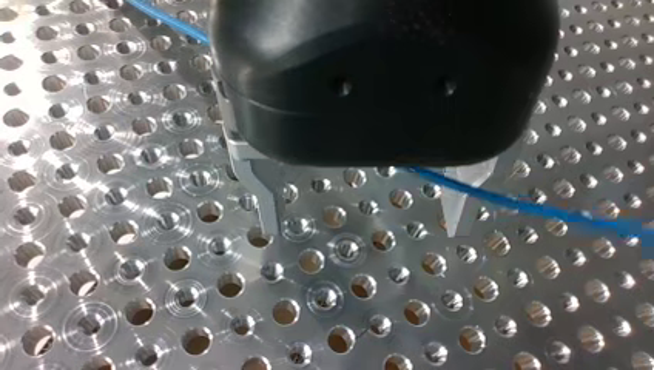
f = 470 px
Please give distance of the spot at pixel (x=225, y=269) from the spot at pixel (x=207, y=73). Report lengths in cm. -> 8.9
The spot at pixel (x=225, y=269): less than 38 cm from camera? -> yes
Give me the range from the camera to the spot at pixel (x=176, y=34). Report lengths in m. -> 0.206
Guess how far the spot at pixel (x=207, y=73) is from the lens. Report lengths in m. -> 0.198
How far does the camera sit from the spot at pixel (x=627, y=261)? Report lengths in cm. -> 18.5
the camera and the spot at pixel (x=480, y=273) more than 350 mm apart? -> no
